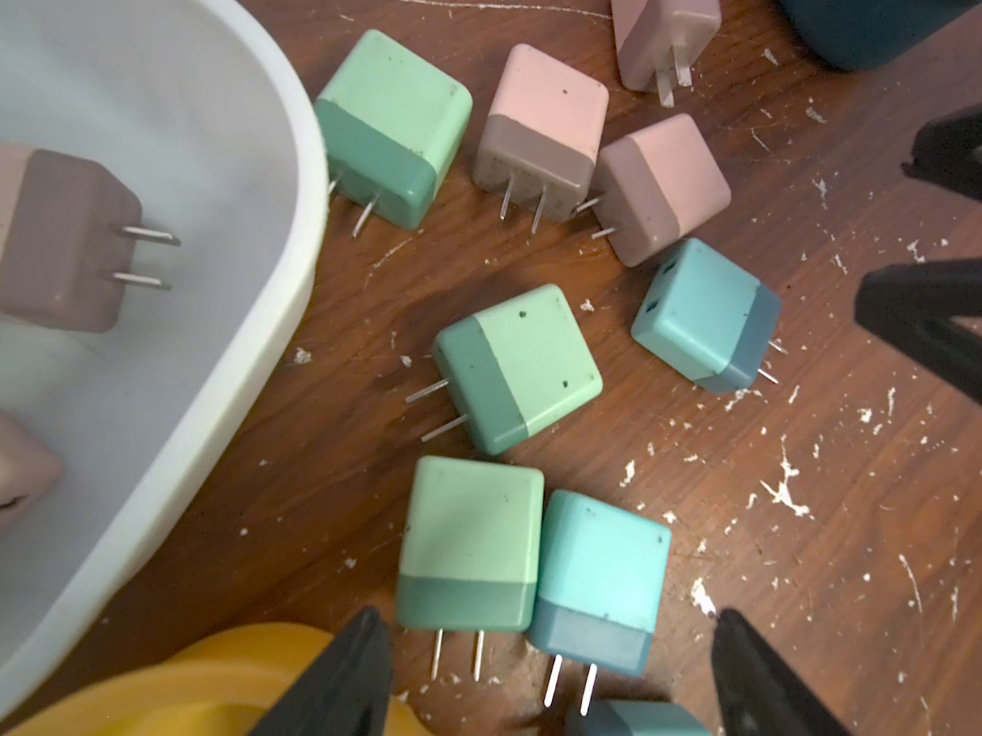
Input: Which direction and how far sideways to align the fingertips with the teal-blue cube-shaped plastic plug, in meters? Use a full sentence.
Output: The lateral offset of the teal-blue cube-shaped plastic plug from the gripper fingertips is 0.018 m right.
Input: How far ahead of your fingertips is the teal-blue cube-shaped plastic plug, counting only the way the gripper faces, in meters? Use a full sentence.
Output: Looking down the gripper's axis, the fingertips are behind the teal-blue cube-shaped plastic plug by 0.043 m.
